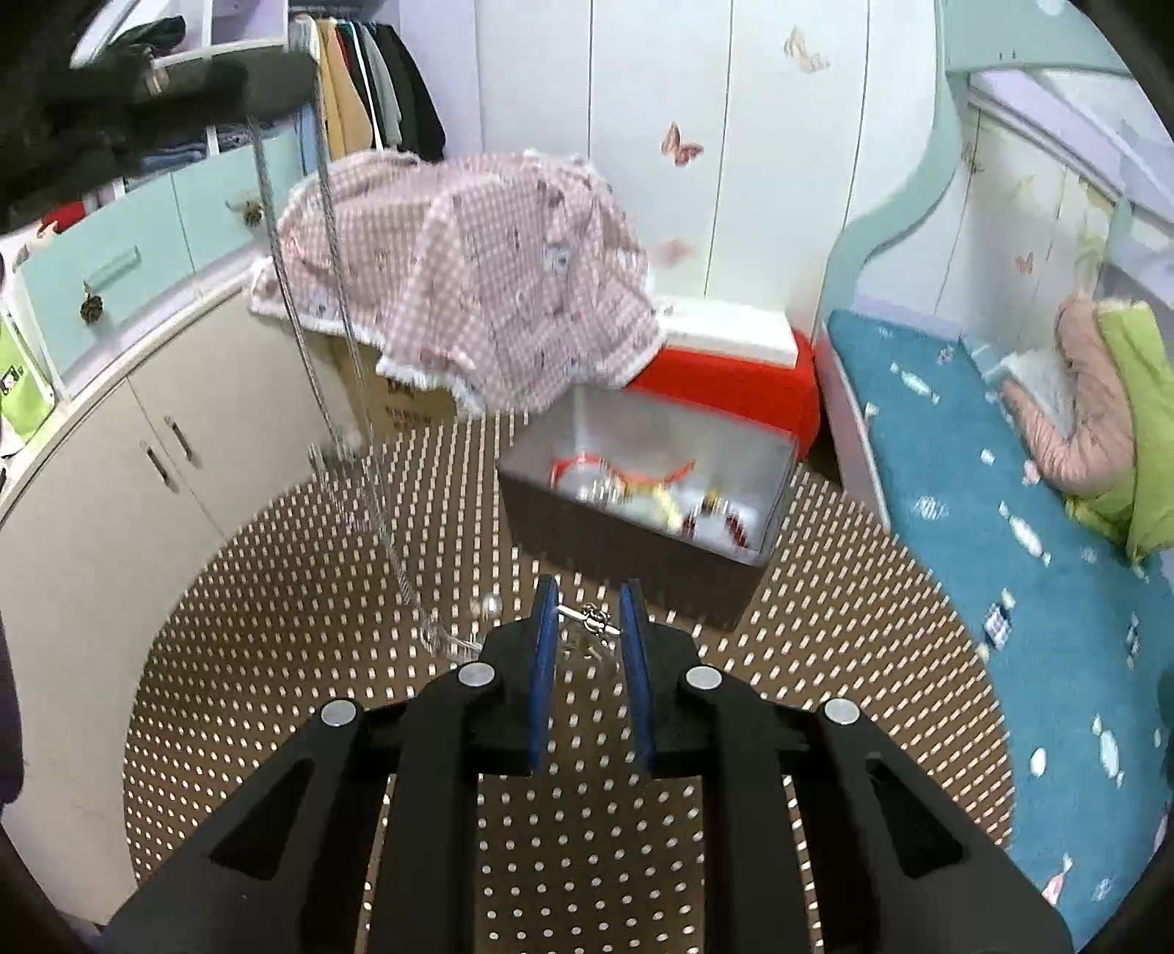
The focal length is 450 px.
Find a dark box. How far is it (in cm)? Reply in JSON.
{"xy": [637, 432], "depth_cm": 28.9}
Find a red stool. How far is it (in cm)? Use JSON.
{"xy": [772, 395], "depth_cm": 114.7}
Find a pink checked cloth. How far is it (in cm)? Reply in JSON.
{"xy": [495, 276], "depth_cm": 80.1}
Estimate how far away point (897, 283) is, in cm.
108.7
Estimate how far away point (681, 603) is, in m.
0.228
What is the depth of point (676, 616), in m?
0.238
